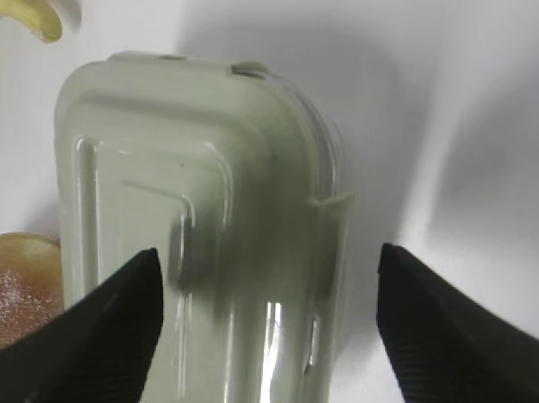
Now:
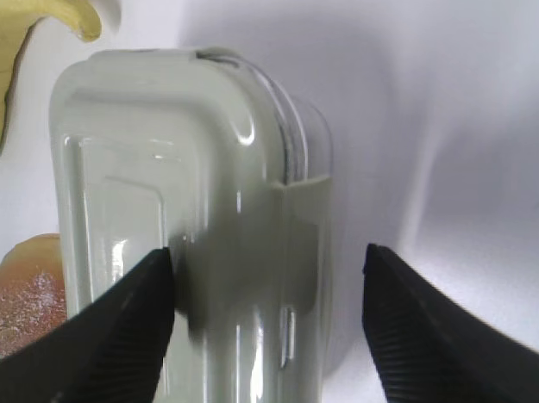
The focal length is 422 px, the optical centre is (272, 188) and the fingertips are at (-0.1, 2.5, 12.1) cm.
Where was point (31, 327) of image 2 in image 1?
out of view
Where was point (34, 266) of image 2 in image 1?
[0, 264]
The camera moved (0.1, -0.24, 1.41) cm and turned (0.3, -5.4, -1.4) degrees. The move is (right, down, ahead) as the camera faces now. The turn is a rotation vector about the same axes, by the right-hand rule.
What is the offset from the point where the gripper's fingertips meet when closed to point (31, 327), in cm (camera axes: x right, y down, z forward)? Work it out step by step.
Match in image 1: out of view, so can't triangulate
Depth ≈ 21.1 cm
Right of the camera ≈ -11.9 cm
Down from the camera ≈ 6.9 cm
Offset = (right, down, depth) − fingertips = (-11.9, 6.9, 21.1) − (-0.1, 2.5, 12.1) = (-11.8, 4.4, 9.0) cm
Between the fingers? no
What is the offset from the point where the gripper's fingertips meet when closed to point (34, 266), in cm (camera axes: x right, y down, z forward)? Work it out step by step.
Match in image 1: (0, 264)
Lens distortion: small
With the camera's turn undone = (0, 264) rotated by (-0.3, 5.4, 1.4) degrees = (51, 256)
Disparity in x = 51 − 34 = 17 px
Pixels from centre = 51 − 272 = -221 px
Depth = (focal length × move right − pixels from centre × move ahead) / disparity = (422 × 0.1 − (-221) × 1.41) / 17 = (42.2 − (-311.61)) / 17 = 353.81 / 17 = 20.8 cm
Right of the camera = (x − centre x) × depth / focal length = (34 − 272) × 20.8 / 422 = -11.7 cm
Down from the camera = (y − centre y) × depth / focal length = (266 − 188) × 20.8 / 422 = 3.8 cm
Offset = (right, down, depth) − fingertips = (-11.7, 3.8, 20.8) − (-0.1, 2.5, 12.1) = (-11.6, 1.3, 8.7) cm
Between the fingers? no
